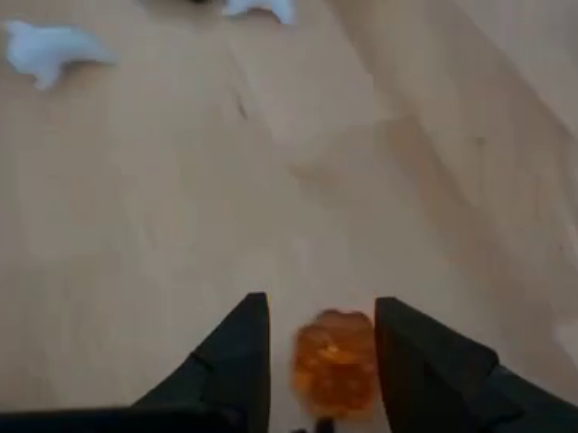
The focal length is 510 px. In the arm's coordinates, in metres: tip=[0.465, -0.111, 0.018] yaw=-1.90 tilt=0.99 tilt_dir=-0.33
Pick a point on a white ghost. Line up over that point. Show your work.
White ghost: at (43, 48)
Where the gripper would land: (345, 344)
Gap right in the image ≈ -0.096 m
Gap up in the image ≈ 0.101 m
Image right, in the arm's axes = (cos(yaw), sin(yaw)) = (cos(-1.90), sin(-1.90)) = (-0.323, -0.946)
Image up, in the arm's axes = (-sin(yaw), cos(yaw)) = (0.946, -0.323)
Move = gap right × image right + gap up × image up = -0.096 × (-0.323, -0.946) + 0.101 × (0.946, -0.323) = (0.127, 0.058) m
Goal = tip + move = (0.465, -0.111) + (0.127, 0.058) = (0.592, -0.053) m
Distance to move = √(0.127² + 0.058²) = 0.140 m
Lined up already (within 0.02 m)? 0.140 ≥ 0.02, so no
